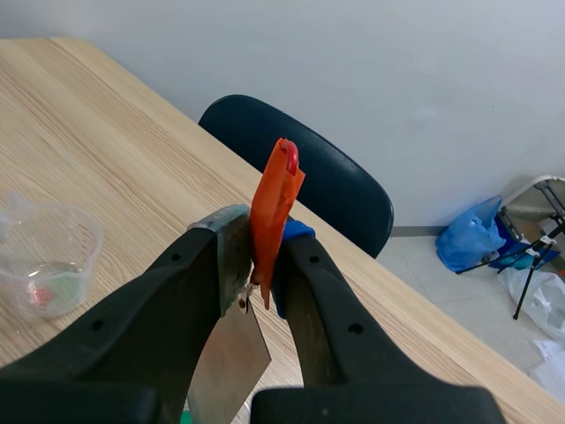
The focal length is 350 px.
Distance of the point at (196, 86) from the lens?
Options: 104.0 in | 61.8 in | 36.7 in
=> 36.7 in
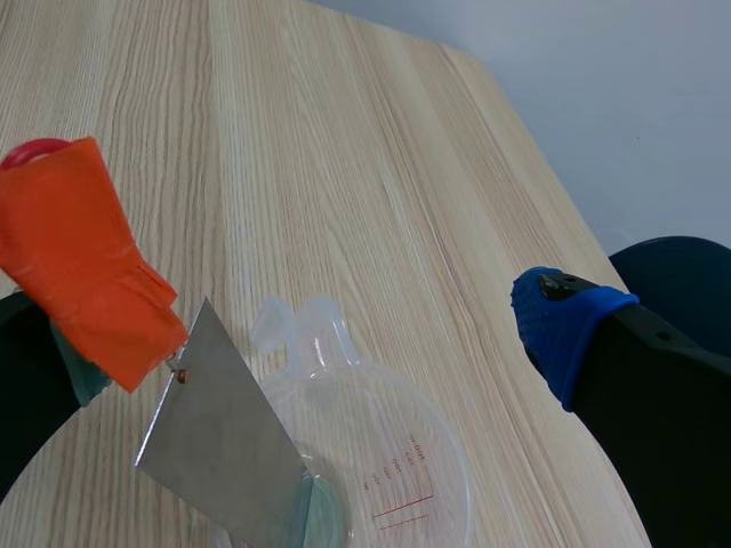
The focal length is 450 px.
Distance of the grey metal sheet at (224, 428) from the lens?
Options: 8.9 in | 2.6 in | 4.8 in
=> 4.8 in
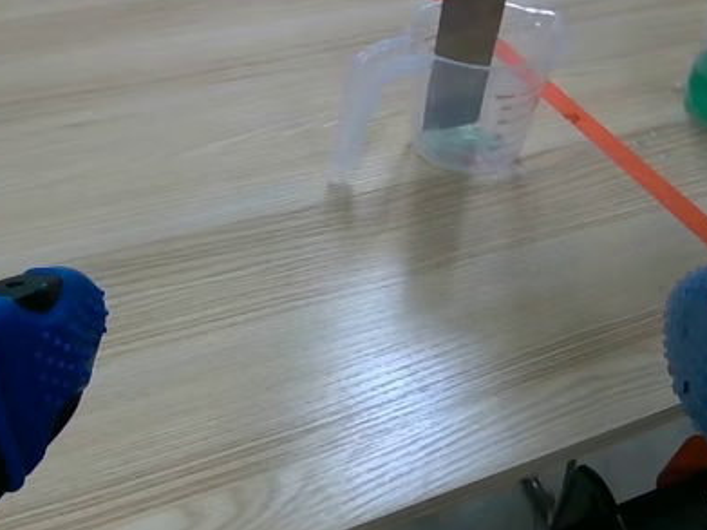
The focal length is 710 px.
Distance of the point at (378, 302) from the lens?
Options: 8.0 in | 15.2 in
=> 15.2 in
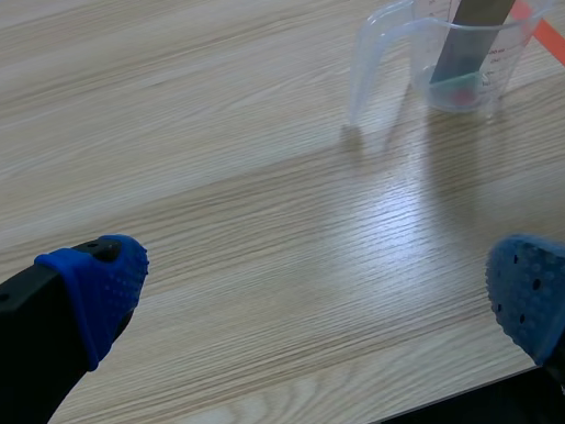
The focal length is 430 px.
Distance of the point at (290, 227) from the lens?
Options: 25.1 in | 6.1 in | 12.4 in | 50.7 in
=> 12.4 in
